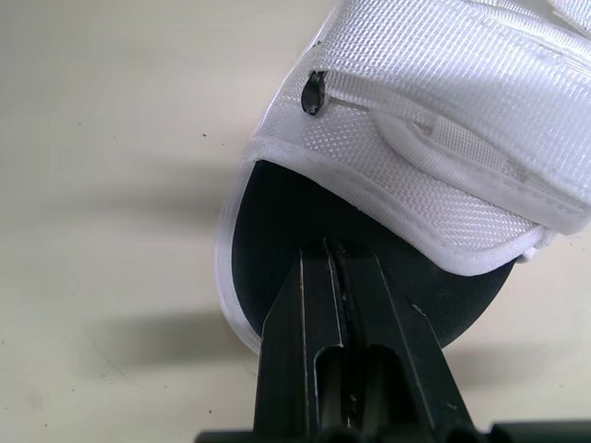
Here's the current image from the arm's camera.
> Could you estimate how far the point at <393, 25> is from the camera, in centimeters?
Approx. 8.4 cm
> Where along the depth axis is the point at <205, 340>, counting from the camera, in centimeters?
Approx. 11.0 cm
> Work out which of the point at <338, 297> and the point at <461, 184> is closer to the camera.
The point at <338, 297>
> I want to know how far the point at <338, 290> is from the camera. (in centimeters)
Approx. 7.0 cm
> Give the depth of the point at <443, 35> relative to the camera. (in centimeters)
Approx. 8.4 cm
